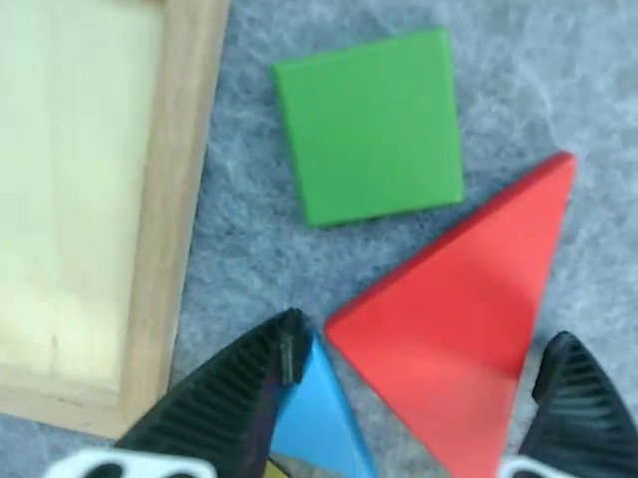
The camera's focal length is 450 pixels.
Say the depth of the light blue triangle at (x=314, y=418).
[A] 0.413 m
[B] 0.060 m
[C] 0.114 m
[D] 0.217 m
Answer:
C
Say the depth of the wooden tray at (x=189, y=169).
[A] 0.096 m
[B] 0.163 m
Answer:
A
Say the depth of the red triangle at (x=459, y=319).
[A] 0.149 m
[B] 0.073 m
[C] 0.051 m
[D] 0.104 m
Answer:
D
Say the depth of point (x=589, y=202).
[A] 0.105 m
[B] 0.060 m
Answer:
A
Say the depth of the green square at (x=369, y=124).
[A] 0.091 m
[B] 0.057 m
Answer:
A
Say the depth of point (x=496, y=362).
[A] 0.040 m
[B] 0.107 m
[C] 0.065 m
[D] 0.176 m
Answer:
B
